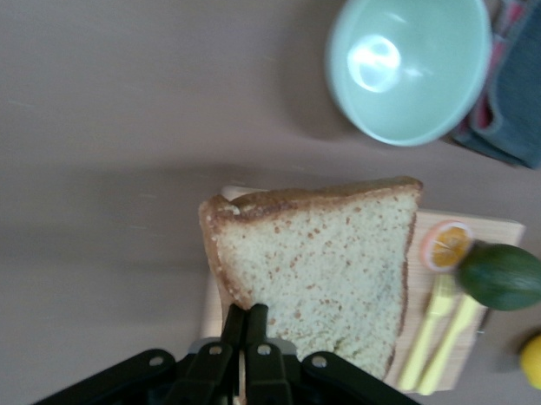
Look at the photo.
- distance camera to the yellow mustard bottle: yellow mustard bottle not found
